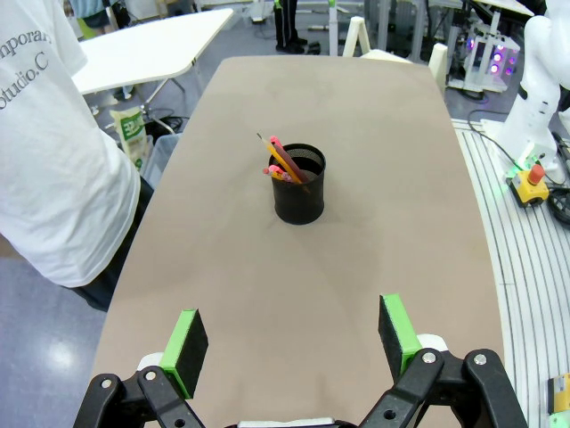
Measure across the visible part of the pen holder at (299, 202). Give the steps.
True span ≈ 12.5 cm
Opposite edges: (296, 224), (299, 144)
Span in pixels = √((299 − 296)² + (224 − 144)²) = 80 px
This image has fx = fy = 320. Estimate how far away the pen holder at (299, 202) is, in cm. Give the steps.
Distance = focal length × true span ÷ span in pixels = 320 × 12.5 ÷ 80 = 50.0 cm
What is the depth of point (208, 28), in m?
1.058
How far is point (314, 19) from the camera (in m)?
3.304
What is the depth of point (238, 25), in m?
3.368
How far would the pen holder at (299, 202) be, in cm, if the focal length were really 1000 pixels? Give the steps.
Distance = focal length × true span ÷ span in pixels = 1000 × 12.5 ÷ 80 = 156.2 cm
